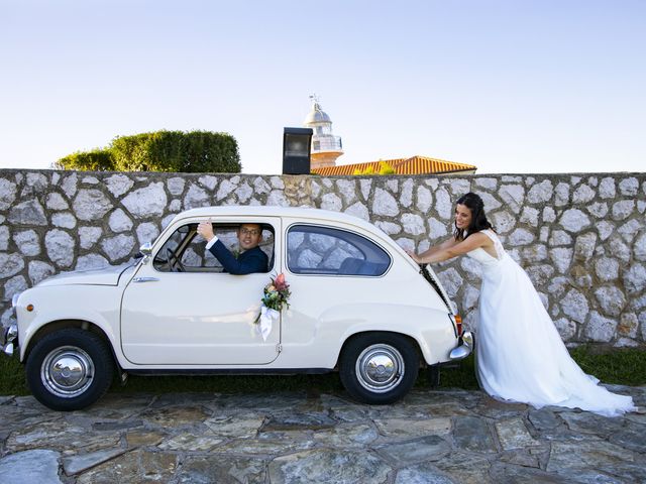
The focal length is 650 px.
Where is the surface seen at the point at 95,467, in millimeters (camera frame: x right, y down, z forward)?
(-1521, 1508, 4352)

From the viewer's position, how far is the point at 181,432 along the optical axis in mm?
5082

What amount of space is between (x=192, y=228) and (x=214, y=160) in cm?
770

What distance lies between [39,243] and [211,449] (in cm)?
436

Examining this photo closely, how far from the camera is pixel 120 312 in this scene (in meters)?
5.37

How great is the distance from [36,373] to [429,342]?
10.7 ft

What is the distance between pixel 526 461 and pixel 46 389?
3787 millimetres

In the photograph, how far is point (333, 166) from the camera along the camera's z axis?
61.6 metres

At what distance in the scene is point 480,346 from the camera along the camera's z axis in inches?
250

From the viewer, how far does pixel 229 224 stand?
19.0 ft

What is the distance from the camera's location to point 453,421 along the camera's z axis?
5340 millimetres

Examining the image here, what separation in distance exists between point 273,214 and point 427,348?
5.74 feet

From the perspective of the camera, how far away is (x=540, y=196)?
8.20m

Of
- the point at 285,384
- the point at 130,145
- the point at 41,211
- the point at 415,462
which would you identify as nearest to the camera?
the point at 415,462

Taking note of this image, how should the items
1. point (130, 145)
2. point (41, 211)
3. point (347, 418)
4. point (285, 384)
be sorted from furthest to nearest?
point (130, 145) > point (41, 211) > point (285, 384) > point (347, 418)

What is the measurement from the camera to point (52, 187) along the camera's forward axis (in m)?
7.87

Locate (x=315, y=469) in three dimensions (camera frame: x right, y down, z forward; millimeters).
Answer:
(-51, 1520, 4348)

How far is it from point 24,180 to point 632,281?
24.8ft

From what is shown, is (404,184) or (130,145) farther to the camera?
(130,145)

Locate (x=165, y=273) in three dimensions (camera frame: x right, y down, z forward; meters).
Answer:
(-1.33, 0.27, 5.48)

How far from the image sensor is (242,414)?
5543 mm

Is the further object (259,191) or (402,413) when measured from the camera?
(259,191)

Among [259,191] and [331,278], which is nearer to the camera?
[331,278]
